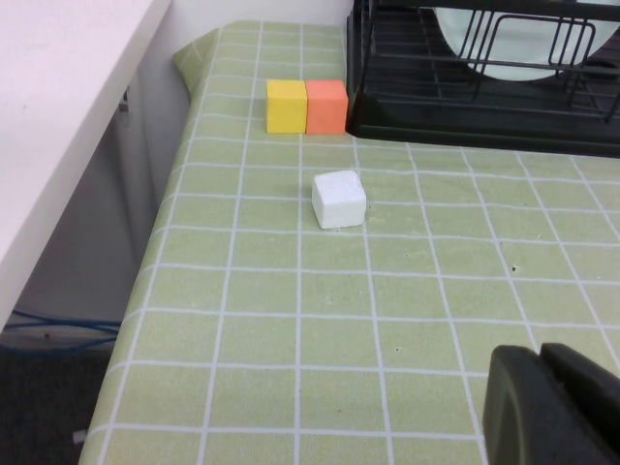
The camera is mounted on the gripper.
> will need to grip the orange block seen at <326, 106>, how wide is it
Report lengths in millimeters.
37 mm
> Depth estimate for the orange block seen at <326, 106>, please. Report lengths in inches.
21.1 in
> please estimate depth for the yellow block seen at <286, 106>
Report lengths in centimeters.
53.2 cm
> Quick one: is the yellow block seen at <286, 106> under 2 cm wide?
Nope
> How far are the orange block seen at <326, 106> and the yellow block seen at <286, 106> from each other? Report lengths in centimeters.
3.7 cm
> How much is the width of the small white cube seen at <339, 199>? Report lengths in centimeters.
4.2 cm
